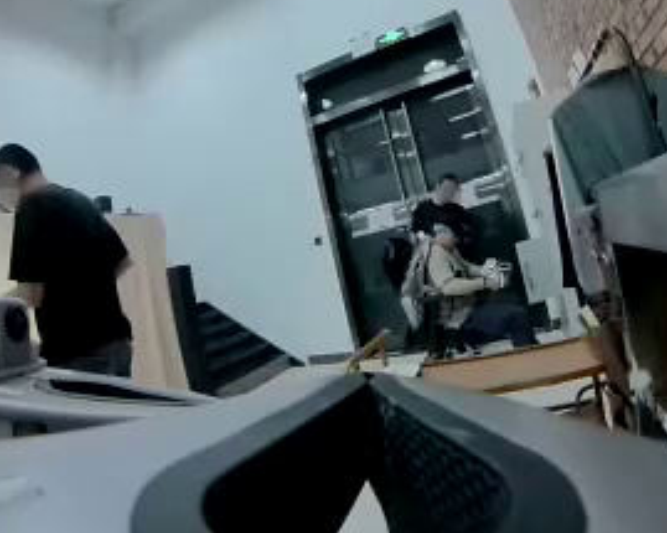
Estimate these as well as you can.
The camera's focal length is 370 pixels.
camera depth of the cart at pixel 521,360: 105 centimetres
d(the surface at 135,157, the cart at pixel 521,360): 539 centimetres
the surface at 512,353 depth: 114 centimetres
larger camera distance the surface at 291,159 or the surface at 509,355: the surface at 291,159
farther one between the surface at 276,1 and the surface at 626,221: the surface at 276,1
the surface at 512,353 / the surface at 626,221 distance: 89 centimetres
